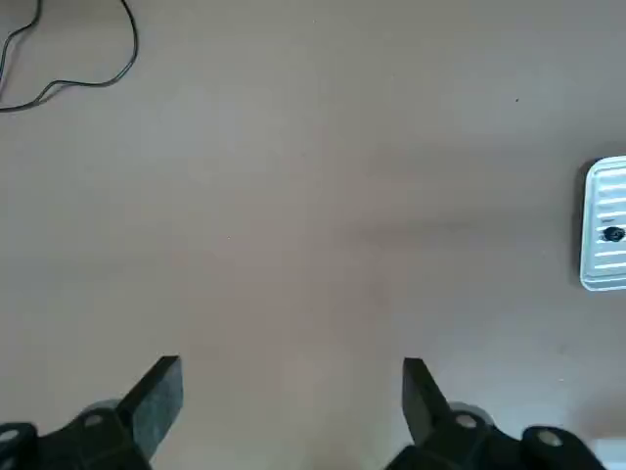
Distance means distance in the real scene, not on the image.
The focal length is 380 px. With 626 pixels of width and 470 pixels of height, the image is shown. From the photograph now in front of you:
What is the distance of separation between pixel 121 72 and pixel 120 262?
27.9 cm

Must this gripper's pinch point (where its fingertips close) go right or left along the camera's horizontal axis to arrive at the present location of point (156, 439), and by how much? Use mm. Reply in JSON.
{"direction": "left", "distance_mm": 42}

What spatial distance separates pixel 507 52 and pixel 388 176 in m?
0.22

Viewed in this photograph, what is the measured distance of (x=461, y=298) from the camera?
1.934ft

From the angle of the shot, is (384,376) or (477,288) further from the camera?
(384,376)

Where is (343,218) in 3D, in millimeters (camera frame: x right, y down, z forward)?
(43, -32, 564)

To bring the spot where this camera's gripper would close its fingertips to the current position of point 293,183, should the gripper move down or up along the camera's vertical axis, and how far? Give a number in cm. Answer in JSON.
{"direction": "up", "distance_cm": 13.3}

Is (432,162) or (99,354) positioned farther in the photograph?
(99,354)

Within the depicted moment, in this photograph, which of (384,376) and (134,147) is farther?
(384,376)

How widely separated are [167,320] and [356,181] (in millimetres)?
375

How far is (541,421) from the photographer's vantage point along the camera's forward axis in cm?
64.0

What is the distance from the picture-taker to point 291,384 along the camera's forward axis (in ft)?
2.09

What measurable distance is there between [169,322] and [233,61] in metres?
0.41

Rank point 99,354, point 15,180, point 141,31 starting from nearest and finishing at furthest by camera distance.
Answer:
point 141,31
point 15,180
point 99,354

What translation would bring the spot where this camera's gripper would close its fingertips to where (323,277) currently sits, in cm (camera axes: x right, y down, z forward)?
(2.2, 0.7, 43.2)

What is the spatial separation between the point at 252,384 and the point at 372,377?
0.20 metres

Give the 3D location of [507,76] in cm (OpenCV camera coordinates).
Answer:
(25.9, -22.0, 50.7)

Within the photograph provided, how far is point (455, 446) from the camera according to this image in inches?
3.39

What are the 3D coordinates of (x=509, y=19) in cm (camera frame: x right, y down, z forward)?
(25.3, -28.8, 48.9)

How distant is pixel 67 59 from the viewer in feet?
1.71

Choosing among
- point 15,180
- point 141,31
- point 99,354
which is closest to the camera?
point 141,31

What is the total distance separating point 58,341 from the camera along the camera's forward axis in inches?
24.85

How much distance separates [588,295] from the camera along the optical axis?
0.58m

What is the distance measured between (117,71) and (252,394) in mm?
538

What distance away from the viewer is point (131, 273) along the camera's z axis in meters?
0.60

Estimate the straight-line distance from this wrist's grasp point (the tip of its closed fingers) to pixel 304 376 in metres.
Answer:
0.51

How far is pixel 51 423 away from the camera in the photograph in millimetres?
675
